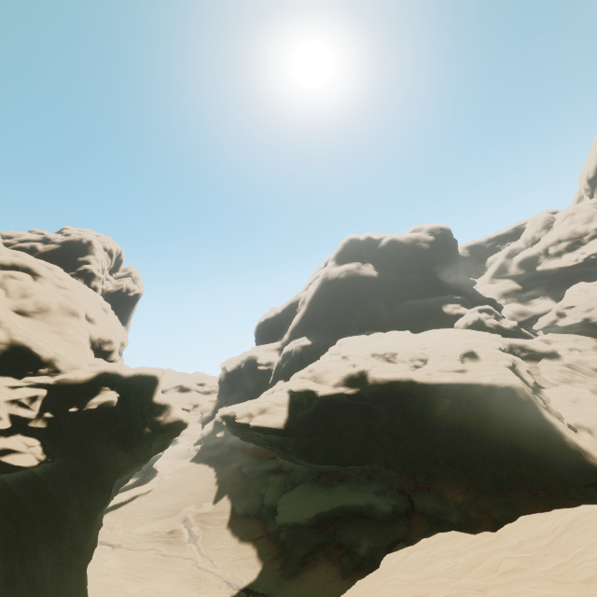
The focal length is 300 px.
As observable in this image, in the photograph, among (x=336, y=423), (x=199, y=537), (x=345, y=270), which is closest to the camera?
(x=336, y=423)

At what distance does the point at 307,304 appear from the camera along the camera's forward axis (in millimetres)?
73438

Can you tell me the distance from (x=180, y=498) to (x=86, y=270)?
1542 inches

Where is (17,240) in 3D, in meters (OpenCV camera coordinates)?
(-42.58, -8.83, 45.19)

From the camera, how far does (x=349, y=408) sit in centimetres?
3167

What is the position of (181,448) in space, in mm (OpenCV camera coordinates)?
(-27429, 35078, 69938)

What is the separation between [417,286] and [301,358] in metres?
34.3

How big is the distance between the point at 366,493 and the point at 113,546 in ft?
106

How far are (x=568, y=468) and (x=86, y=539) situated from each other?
33497mm

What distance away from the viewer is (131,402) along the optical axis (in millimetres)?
22312

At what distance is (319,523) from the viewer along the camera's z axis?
33.9 meters

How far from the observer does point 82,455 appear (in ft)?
64.5

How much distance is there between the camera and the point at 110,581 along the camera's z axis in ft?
95.0

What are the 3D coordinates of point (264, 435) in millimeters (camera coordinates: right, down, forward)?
(-4135, 16596, 36250)

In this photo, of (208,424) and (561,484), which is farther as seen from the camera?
(208,424)

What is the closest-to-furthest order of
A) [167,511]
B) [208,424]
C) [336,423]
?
[336,423] < [167,511] < [208,424]

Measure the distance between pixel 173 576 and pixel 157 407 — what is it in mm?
23901

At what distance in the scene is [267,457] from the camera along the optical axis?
2030 inches

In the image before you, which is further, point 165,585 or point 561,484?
point 165,585

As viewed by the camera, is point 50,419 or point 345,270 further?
point 345,270

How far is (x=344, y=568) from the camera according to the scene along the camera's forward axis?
2777 cm

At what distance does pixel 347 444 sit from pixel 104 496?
72.9 feet

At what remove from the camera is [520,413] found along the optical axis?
2547cm
